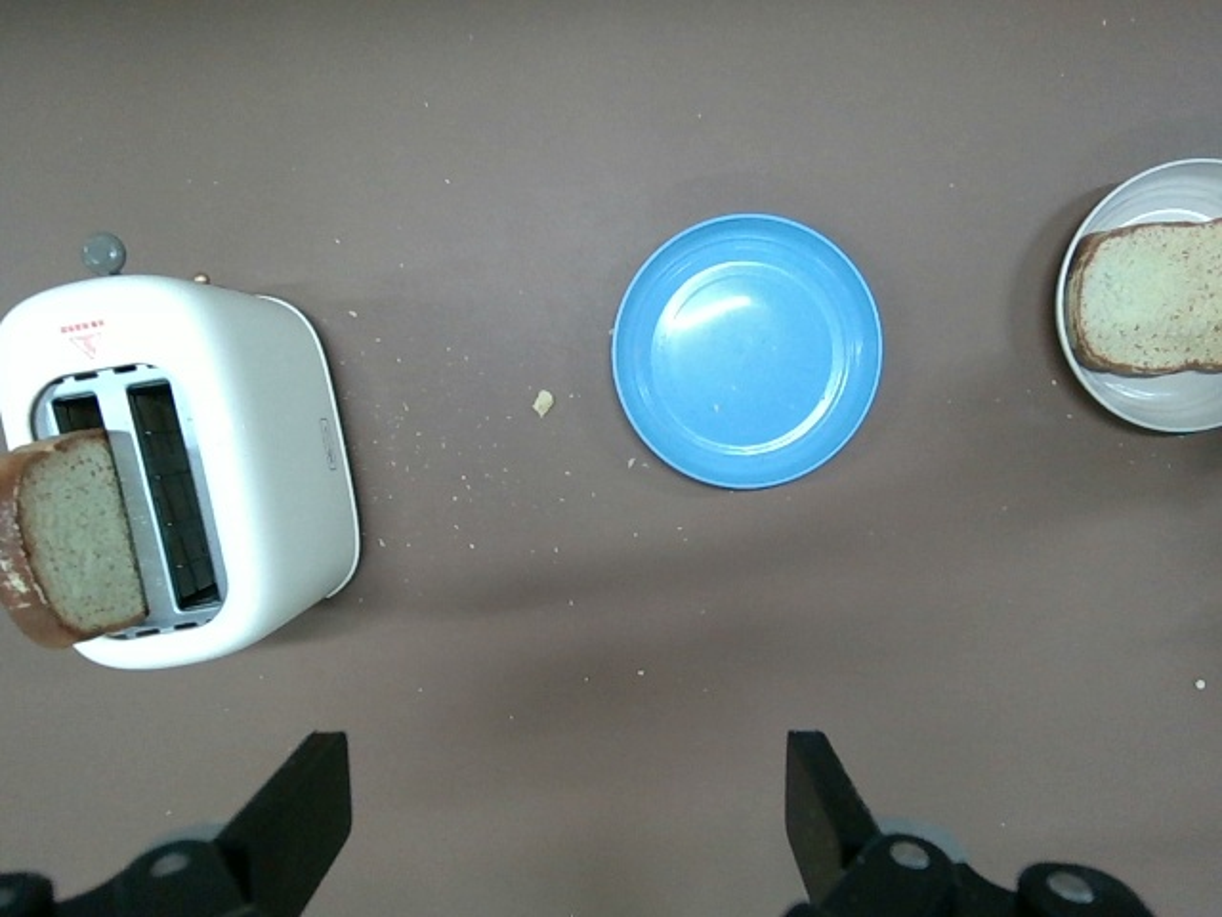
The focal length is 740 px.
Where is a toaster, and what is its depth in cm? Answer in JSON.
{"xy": [205, 381], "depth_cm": 40.4}
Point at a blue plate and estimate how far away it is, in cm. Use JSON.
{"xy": [749, 333], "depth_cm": 55.4}
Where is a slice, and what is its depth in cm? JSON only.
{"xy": [69, 574], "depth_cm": 36.4}
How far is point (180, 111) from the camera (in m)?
0.54
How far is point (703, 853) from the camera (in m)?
0.61
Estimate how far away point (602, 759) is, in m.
0.60
